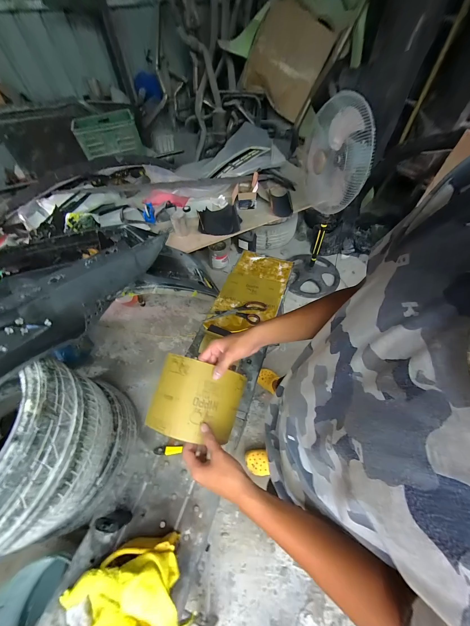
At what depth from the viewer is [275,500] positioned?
12.78 inches

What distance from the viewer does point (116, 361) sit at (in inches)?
57.59

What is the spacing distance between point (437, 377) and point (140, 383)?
1.48 metres

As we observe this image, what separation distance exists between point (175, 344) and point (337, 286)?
1.30m

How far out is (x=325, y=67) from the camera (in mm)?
1838

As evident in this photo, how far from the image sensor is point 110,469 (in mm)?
929

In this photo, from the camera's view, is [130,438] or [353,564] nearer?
[353,564]

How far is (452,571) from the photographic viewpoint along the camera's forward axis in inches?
5.07

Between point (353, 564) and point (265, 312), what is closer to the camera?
point (353, 564)

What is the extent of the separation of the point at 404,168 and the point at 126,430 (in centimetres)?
262.1

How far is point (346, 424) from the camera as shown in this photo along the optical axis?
22.9cm

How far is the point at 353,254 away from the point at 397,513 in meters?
2.07

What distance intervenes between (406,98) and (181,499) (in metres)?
2.76

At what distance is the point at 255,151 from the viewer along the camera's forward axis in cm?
189.3

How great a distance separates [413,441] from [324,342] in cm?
18.1

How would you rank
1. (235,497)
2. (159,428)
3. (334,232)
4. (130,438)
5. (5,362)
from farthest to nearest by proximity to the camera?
(334,232), (130,438), (5,362), (159,428), (235,497)

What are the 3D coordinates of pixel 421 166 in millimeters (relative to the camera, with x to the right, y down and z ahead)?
(1430, -1125, 1707)

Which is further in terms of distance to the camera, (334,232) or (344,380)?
(334,232)

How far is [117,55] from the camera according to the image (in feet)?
6.06

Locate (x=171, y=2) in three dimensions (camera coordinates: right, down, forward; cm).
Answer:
(-44.7, -219.9, 157.4)

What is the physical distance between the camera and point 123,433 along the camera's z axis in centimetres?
102.6

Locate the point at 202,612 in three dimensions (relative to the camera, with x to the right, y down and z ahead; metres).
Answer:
(-0.120, 1.117, 0.827)

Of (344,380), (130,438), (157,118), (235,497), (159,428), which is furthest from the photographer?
(157,118)
